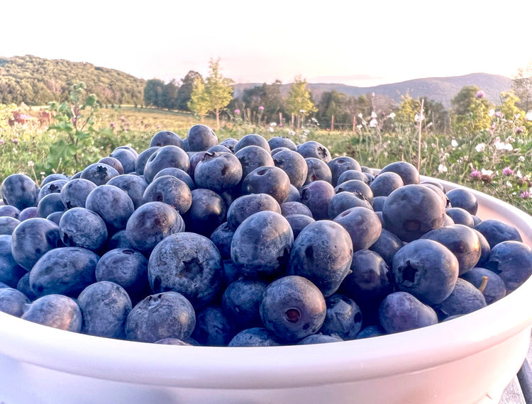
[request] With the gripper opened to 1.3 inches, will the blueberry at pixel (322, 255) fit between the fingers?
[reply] Yes.
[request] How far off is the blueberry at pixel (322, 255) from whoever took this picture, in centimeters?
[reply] Its depth is about 14.6 centimeters.
